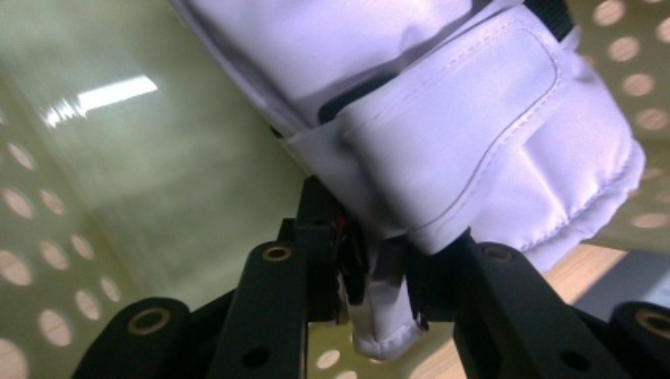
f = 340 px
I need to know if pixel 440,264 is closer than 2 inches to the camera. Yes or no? No
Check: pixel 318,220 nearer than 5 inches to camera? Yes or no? Yes
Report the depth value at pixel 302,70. 2.9 inches
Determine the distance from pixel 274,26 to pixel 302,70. 0.4 inches
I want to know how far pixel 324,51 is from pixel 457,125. 1.3 inches
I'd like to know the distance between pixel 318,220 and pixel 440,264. 1.2 inches
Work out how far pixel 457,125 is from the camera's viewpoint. 2.9 inches
